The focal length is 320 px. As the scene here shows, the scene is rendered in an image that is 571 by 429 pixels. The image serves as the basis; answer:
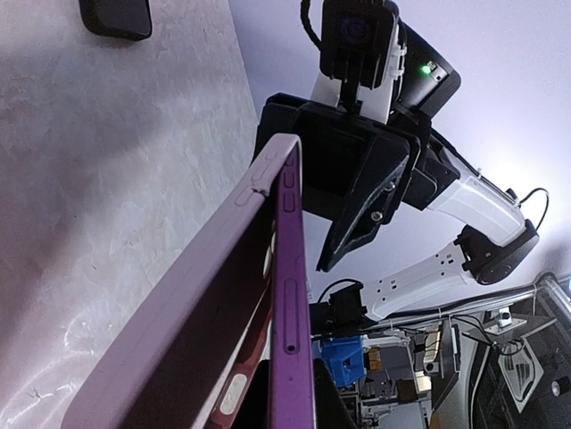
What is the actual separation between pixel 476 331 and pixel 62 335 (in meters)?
0.99

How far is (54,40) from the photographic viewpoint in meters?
0.12

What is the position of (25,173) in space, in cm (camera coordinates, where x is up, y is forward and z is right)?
(1.9, 10.7, -11.8)

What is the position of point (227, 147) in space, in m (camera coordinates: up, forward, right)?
(0.086, 0.391, -0.075)

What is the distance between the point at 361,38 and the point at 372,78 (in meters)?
0.02

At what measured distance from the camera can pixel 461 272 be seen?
17.72 inches

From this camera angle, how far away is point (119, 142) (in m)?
0.18

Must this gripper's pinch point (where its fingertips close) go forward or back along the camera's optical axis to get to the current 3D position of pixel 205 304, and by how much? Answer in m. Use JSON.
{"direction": "back", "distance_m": 0.022}

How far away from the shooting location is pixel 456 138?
61.7 cm

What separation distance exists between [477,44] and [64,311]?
2.535 feet

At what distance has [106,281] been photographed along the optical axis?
153 millimetres

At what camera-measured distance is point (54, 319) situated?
11.1 cm

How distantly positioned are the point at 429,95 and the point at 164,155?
0.725 ft

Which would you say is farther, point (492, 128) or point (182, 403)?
point (492, 128)

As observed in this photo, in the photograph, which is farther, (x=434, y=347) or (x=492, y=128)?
(x=434, y=347)

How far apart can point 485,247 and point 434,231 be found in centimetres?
30.9

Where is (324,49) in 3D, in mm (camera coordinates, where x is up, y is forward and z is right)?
(84, 146, 19)

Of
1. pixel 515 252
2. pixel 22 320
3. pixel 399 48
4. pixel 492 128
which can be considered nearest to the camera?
pixel 22 320

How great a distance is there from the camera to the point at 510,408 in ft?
9.87

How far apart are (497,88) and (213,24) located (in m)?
0.60

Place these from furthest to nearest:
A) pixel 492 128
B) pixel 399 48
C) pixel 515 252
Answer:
pixel 492 128, pixel 515 252, pixel 399 48

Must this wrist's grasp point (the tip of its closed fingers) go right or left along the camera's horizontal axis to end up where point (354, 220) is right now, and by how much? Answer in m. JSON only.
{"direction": "right", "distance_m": 0.035}

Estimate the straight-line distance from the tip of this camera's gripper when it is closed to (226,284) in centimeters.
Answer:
3.8

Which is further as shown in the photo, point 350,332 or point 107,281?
point 350,332

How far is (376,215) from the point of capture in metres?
0.19

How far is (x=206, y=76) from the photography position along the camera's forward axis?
34.5 cm

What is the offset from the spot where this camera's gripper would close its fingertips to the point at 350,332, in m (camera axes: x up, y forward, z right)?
(-0.163, 0.449, 0.115)
